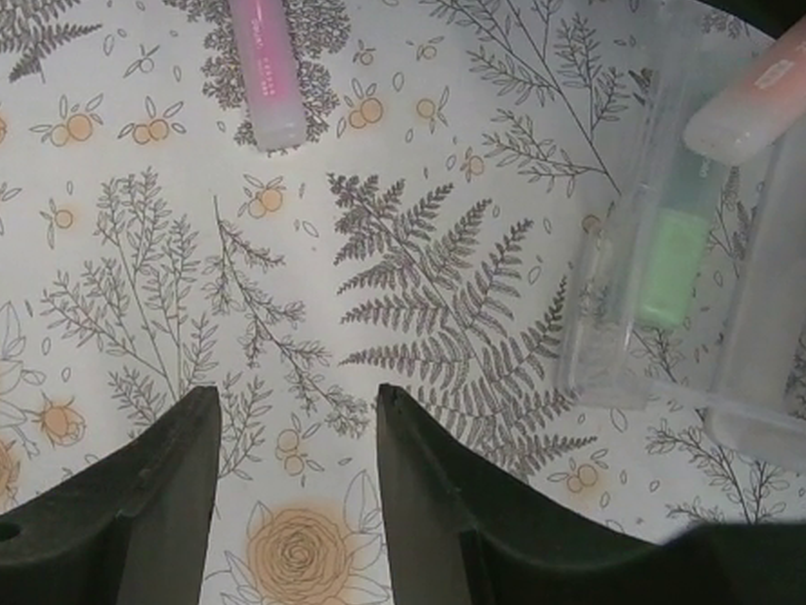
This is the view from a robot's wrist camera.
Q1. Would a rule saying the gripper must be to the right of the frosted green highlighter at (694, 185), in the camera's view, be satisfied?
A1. No.

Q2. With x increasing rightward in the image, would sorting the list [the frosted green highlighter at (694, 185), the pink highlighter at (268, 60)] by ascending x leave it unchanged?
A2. No.

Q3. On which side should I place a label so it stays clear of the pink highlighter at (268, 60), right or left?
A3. Right.

